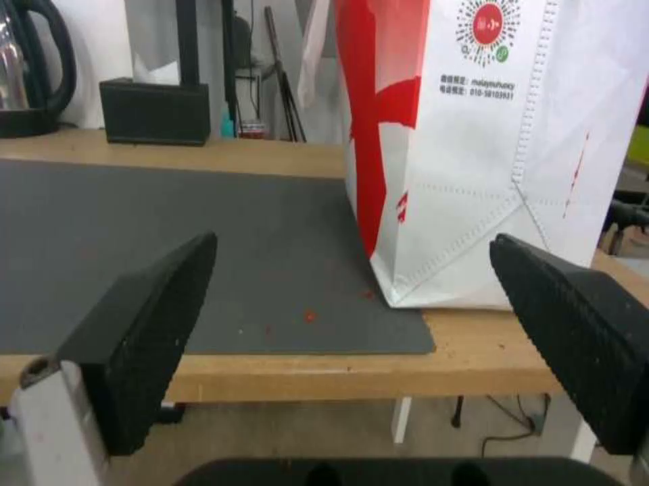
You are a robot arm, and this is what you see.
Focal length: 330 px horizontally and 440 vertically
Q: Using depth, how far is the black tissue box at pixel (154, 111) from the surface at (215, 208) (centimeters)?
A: 36.2cm
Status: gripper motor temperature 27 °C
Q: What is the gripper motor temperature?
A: 27 °C
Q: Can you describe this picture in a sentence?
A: A red and white bag stands on a wooden table partly covered by a dark grey mat, with a kettle and a black box behind and black gripper fingers in front.
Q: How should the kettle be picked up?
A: By its handle
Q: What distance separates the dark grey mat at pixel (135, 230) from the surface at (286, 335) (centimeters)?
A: 24.3cm
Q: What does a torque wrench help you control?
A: It helps you control how tightly a bolt or nut is fastened.
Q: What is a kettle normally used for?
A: Boiling water
